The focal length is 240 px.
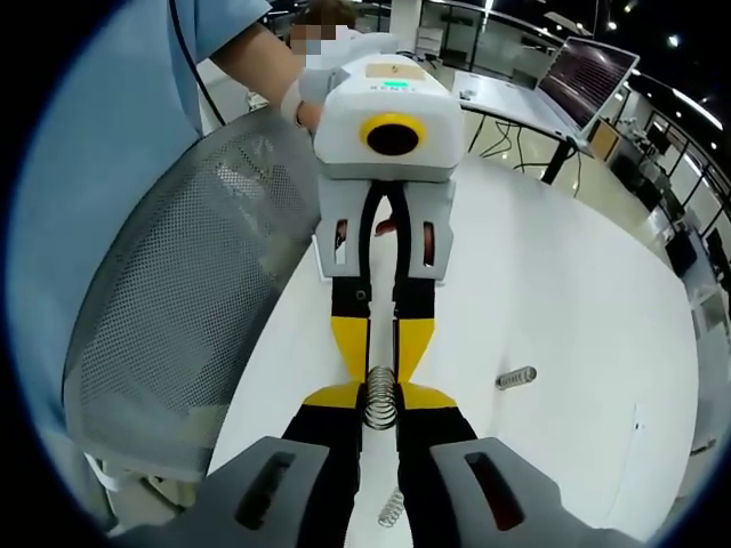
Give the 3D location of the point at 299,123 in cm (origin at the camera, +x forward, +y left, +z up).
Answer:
(17.5, 6.7, 13.7)

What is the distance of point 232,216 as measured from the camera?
0.741 ft

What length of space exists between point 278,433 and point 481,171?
20.39 inches

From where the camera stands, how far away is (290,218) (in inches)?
11.41

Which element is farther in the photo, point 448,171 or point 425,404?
point 448,171

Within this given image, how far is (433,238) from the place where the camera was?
135 millimetres

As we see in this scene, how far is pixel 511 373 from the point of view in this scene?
193 mm

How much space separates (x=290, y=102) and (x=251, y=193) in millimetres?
120

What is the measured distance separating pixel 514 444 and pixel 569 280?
253 millimetres

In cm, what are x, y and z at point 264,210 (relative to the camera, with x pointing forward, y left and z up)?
(25.8, 13.1, 8.1)

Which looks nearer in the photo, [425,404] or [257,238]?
[425,404]

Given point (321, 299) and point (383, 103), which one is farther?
point (321, 299)

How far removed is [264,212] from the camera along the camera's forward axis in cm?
25.8

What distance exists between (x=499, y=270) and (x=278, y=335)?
28.1 cm

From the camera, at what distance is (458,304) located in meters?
0.263

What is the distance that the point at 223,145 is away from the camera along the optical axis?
0.194 m

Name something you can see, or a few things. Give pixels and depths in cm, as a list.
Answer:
- spring (382, 409): 9.8 cm

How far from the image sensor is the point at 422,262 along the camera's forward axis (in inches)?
5.25
